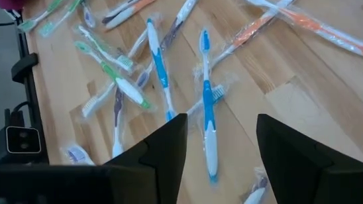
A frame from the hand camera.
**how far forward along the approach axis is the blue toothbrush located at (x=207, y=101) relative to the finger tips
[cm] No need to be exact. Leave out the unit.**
14

